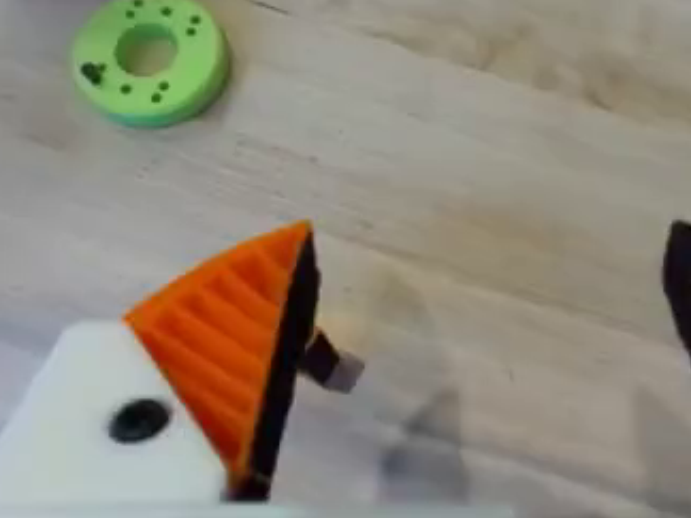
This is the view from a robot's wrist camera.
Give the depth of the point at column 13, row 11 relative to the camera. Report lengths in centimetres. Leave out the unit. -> 53.8
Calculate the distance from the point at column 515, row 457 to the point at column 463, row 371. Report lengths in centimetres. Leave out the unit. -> 5.4
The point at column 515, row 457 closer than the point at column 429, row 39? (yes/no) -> Yes.
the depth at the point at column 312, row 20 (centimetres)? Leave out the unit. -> 51.6
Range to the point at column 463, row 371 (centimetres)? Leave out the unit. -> 44.0
